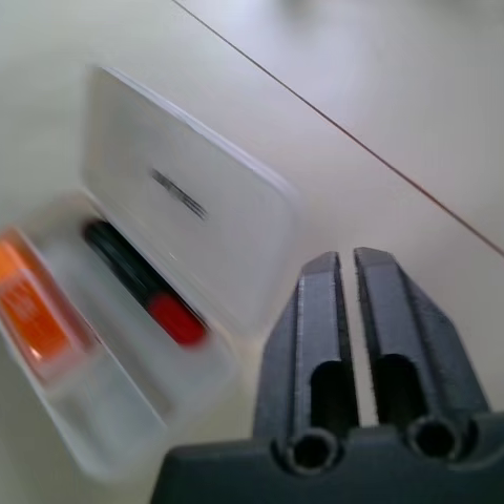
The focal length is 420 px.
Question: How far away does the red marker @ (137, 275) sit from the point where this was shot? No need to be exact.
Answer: 24 cm

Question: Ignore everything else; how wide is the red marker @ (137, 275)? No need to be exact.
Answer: 2 cm

